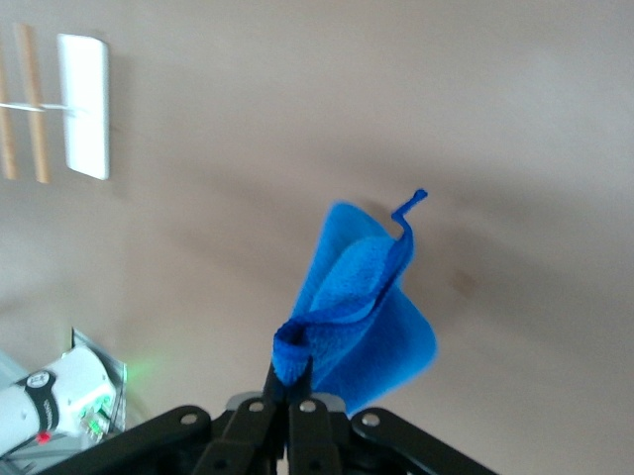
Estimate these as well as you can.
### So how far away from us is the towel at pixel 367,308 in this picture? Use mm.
172 millimetres

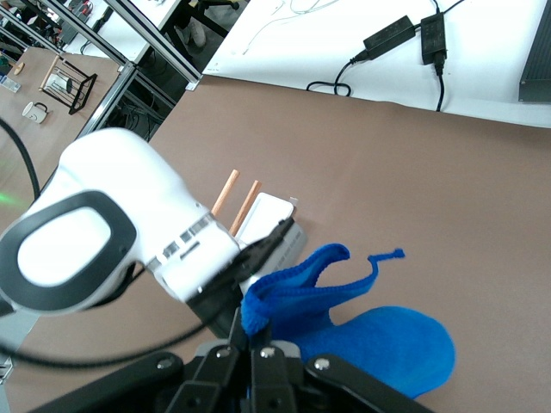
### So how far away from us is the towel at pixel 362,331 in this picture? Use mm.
176 millimetres

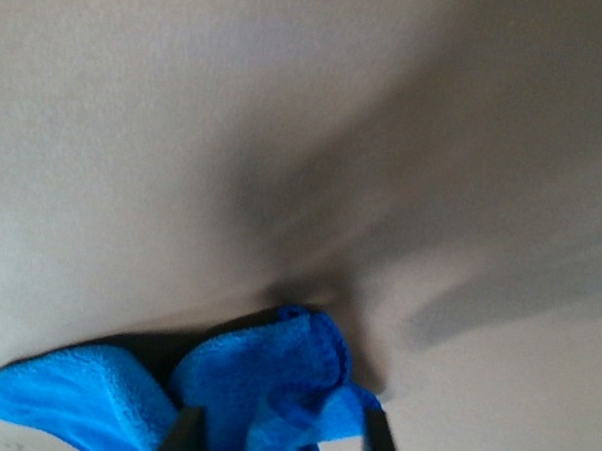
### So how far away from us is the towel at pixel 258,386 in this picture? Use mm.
176 millimetres

